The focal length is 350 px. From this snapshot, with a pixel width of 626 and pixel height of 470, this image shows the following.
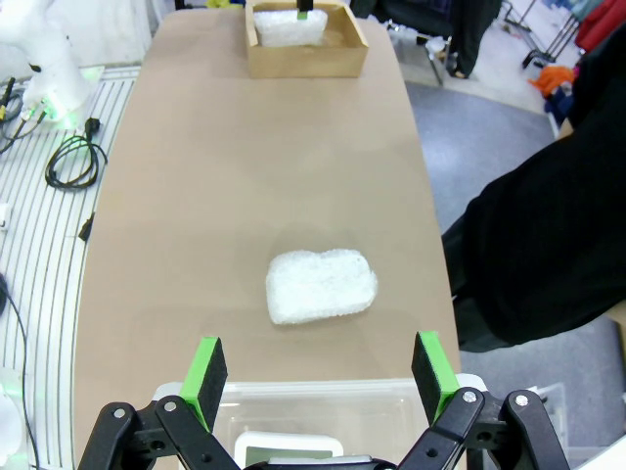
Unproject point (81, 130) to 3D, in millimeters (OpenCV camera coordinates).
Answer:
(-572, -275, 720)

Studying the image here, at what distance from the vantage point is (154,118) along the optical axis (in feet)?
2.011

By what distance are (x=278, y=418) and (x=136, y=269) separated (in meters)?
0.304

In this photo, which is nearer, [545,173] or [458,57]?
[545,173]

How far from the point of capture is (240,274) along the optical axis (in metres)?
0.524

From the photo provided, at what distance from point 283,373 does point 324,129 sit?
1.445ft

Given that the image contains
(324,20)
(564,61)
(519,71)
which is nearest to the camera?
(324,20)

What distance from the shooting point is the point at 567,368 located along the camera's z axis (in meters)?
1.528

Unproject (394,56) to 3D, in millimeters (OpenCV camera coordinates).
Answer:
(202, -465, 794)

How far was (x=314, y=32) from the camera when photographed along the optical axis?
707 millimetres

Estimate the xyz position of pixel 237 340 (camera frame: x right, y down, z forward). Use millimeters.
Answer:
(-108, 138, 486)

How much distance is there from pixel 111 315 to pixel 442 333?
515mm

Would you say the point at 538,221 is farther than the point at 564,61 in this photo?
No

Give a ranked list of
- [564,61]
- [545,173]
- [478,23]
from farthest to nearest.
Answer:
1. [564,61]
2. [478,23]
3. [545,173]

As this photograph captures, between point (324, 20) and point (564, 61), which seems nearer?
point (324, 20)

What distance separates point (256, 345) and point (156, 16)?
899mm

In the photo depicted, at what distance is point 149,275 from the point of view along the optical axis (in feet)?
1.641

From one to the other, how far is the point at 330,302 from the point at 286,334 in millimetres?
88

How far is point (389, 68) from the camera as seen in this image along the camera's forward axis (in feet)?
2.521

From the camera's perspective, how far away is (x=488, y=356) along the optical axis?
1482 mm

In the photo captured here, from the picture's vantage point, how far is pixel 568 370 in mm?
1524

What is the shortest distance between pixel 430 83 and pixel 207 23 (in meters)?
1.810

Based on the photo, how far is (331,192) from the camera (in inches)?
23.77
